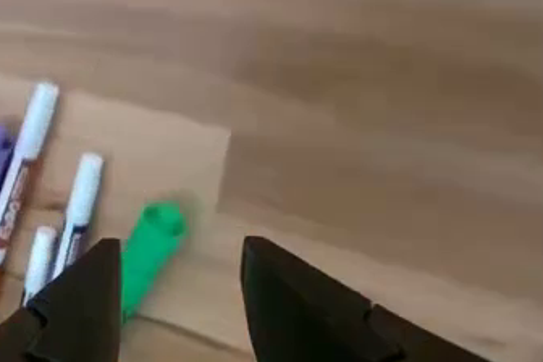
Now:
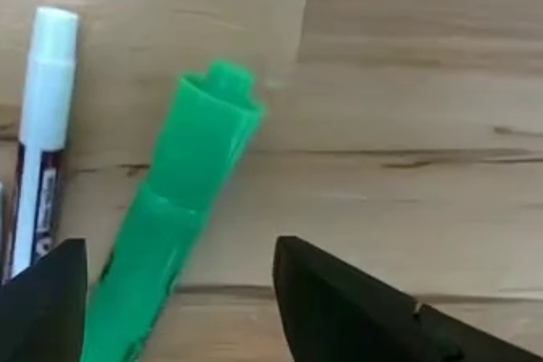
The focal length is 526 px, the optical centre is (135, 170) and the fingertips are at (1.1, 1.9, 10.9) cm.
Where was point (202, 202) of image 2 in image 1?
[144, 273]
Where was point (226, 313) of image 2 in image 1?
[164, 338]
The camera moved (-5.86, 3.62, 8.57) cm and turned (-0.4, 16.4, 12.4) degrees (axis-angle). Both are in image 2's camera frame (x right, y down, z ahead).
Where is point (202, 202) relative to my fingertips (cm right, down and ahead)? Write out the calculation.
Match in image 1: (144, 273)
Lens distortion: small
With the camera's turn undone = (144, 273) rotated by (0.4, -16.4, -12.4) degrees = (14, 284)
Parallax in x = 14 − 202 = -188 px
Pixels from centre = 14 − 135 = -121 px
Depth = (focal length × move right − pixels from centre × move ahead) / parallax = (526 × (-5.86) − (-121) × 8.57) / (-188) = (-3082.36 − (-1036.97)) / (-188) = -2045.39 / (-188) = 10.9 cm
Right of the camera = (x − centre x) × depth / focal length = (202 − 135) × 10.9 / 526 = 1.4 cm
Down from the camera = (y − centre y) × depth / focal length = (202 − 170) × 10.9 / 526 = 0.7 cm
From the fingertips = (right, down, depth) − fingertips = (1.4, 0.7, 10.9) − (1.1, 1.9, 10.9) = (0.3, -1.2, 0.0) cm
Between the fingers? maybe
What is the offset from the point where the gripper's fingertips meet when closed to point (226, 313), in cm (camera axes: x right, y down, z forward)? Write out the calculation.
Match in image 1: (164, 338)
Lens distortion: small
With the camera's turn undone = (164, 338) rotated by (0.4, -16.4, -12.4) degrees = (49, 343)
Parallax in x = 49 − 226 = -177 px
Pixels from centre = 49 − 135 = -86 px
Depth = (focal length × move right − pixels from centre × move ahead) / parallax = (526 × (-5.86) − (-86) × 8.57) / (-177) = (-3082.36 − (-737.02)) / (-177) = -2345.34 / (-177) = 13.3 cm
Right of the camera = (x − centre x) × depth / focal length = (226 − 135) × 13.3 / 526 = 2.3 cm
Down from the camera = (y − centre y) × depth / focal length = (313 − 170) × 13.3 / 526 = 3.6 cm
From the fingertips = (right, down, depth) − fingertips = (2.3, 3.6, 13.3) − (1.1, 1.9, 10.9) = (1.2, 1.7, 2.4) cm
Between the fingers? no
